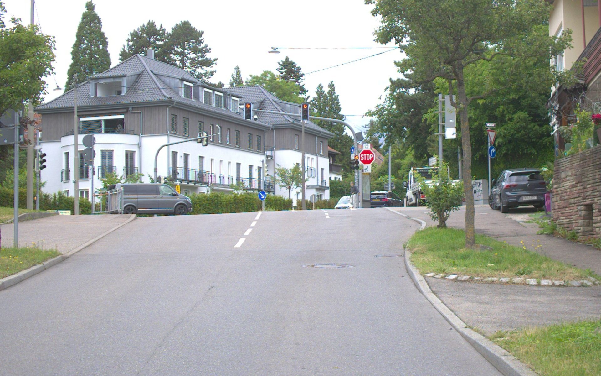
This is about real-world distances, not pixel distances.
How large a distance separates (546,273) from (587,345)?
6.39 meters

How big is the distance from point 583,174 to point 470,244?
481cm

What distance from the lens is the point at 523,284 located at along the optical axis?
14.0m

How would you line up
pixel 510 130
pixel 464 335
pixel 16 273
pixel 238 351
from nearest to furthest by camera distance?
pixel 238 351
pixel 464 335
pixel 16 273
pixel 510 130

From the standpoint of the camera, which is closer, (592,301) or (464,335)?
(464,335)

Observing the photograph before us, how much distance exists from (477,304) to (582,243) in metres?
10.4

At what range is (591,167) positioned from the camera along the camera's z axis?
22321 millimetres

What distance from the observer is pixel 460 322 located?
10.9m

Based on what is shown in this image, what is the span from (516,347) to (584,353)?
837mm

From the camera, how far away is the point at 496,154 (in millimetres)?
56155

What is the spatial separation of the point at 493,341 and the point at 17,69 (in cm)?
1123

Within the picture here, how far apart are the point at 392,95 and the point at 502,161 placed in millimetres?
18012

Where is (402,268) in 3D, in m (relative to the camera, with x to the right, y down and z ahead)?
(1.68, 1.34, 17.30)

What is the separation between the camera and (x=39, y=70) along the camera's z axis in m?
18.0

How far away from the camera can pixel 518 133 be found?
5243 centimetres

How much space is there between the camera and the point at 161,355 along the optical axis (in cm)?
908

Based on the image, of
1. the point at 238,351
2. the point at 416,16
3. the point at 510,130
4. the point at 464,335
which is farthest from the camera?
the point at 510,130

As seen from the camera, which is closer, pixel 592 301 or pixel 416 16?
pixel 592 301

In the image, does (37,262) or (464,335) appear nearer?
(464,335)

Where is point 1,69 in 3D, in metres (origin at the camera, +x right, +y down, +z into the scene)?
(-4.80, -1.85, 17.35)

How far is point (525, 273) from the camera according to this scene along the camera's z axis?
14.8 metres

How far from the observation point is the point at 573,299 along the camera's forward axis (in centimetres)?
1297

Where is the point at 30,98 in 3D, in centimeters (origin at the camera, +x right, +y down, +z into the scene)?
(-439, -139, 1757)
